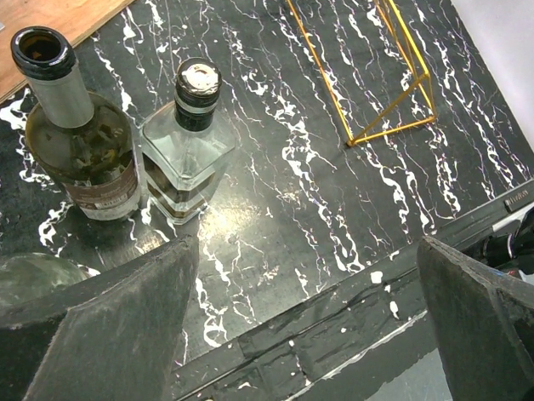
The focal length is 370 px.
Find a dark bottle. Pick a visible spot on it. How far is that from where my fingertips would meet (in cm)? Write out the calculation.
Where the fingertips would meet: at (306, 244), depth ~ 14.9 cm
Dark bottle: at (79, 145), depth ~ 26.9 cm
Ahead = object depth - fingertip depth = 26.9 - 14.9 = 12.0 cm
Right of the fingertips ~ -17.0 cm
Down from the fingertips ~ -5.8 cm
Total distance = sqrt(ahead**2 + right**2 + down**2) = sqrt(12.0**2 + (-17.0)**2 + (-5.8)**2) = 21.6 cm
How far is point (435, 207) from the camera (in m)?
0.64
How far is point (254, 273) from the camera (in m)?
0.49
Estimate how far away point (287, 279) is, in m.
0.51
